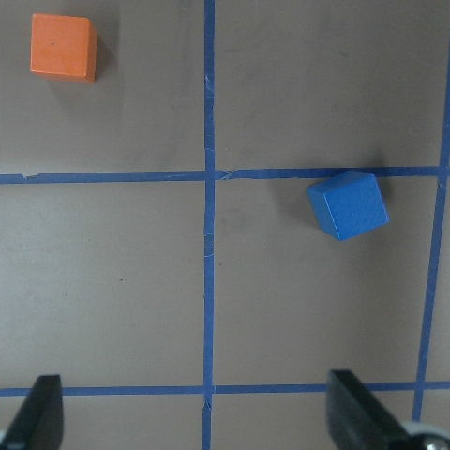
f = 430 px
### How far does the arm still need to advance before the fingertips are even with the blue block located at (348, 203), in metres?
around 0.241 m

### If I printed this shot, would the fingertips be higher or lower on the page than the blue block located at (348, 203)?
lower

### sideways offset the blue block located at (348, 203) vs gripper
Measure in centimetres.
right: 15.9 cm

